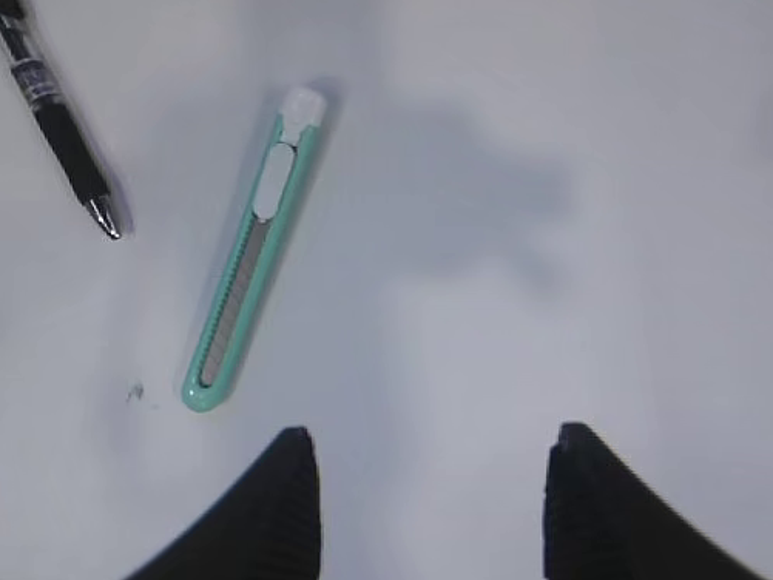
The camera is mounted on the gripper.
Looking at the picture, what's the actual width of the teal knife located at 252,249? Approx. 0.016 m
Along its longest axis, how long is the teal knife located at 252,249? Approx. 0.127 m
